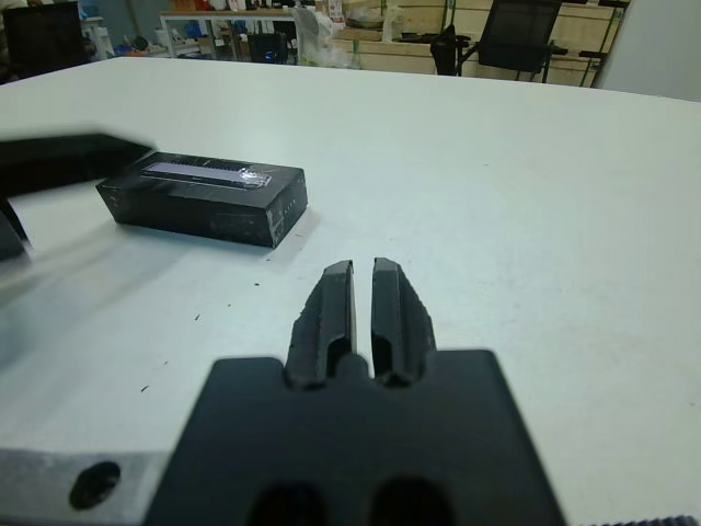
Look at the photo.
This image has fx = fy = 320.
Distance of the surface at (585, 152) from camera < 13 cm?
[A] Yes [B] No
B

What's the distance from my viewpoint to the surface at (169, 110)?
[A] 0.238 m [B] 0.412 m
B

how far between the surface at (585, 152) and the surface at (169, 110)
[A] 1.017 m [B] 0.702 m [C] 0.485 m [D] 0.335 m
C

